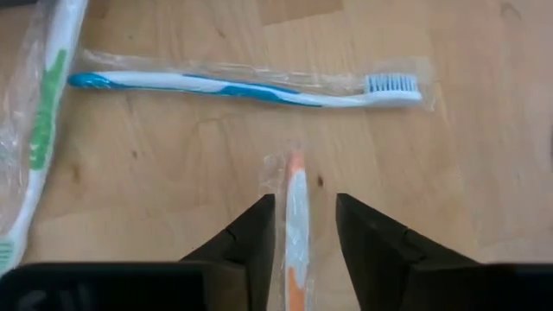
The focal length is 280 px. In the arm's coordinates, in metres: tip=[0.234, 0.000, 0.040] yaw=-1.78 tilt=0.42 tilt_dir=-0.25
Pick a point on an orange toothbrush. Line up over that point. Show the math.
Orange toothbrush: pixel (297, 207)
Where the gripper would land: (295, 195)
Offset right in the image ≈ 0.001 m
Offset up in the image ≈ -0.007 m
Image right, in the arm's axes = (cos(yaw), sin(yaw)) = (cos(-1.78), sin(-1.78)) = (-0.208, -0.978)
Image up, in the arm's axes = (-sin(yaw), cos(yaw)) = (0.978, -0.208)
Move = offset right × image right + offset up × image up = 0.001 × (-0.208, -0.978) + (-0.007) × (0.978, -0.208) = (-0.007, 0.000) m
Target = tip + move = (0.234, 0.000) + (-0.007, 0.000) = (0.227, 0.000) m
Distance to move = √((-0.007)² + 0.000²) = 0.007 m
Lined up to begin with (within 0.02 m)? 0.007 < 0.02, so yes
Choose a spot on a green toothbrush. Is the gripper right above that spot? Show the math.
Green toothbrush: pixel (36, 130)
Where the gripper would land: (295, 195)
Offset right in the image ≈ -0.133 m
Offset up in the image ≈ 0.034 m
Image right, in the arm's axes = (cos(yaw), sin(yaw)) = (cos(-1.78), sin(-1.78)) = (-0.208, -0.978)
Image up, in the arm's axes = (-sin(yaw), cos(yaw)) = (0.978, -0.208)
Move = offset right × image right + offset up × image up = -0.133 × (-0.208, -0.978) + 0.034 × (0.978, -0.208) = (0.061, 0.123) m
Target = tip + move = (0.234, 0.000) + (0.061, 0.123) = (0.295, 0.123) m
Distance to move = √(0.061² + 0.123²) = 0.137 m
Lined up (within 0.02 m)? 0.137 ≥ 0.02, so no
